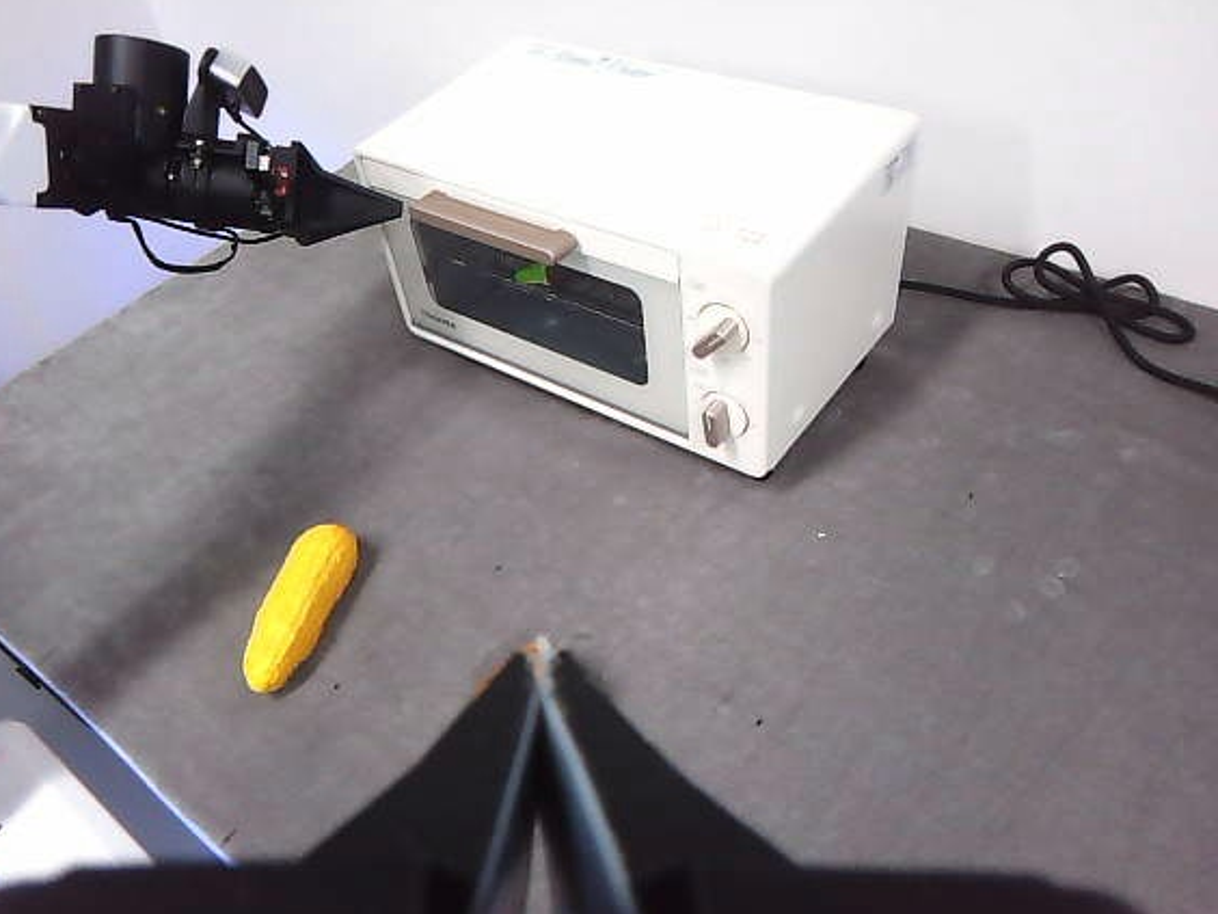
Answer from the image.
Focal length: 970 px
the yellow corn cob, width Answer: 4.7 cm
Longest dimension, the yellow corn cob vs the oven: which is greater? Answer: The oven
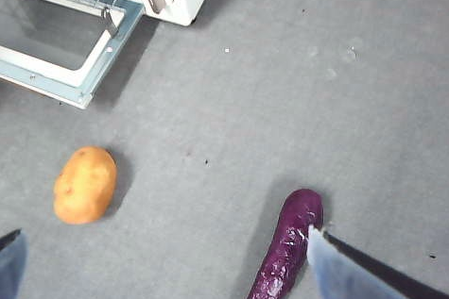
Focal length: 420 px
the potato, width Answer: 6.7 cm
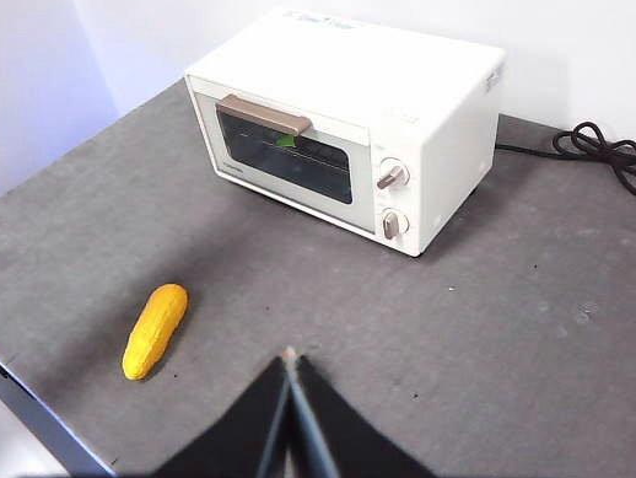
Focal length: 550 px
the yellow elongated vegetable, width Answer: 4.7 cm
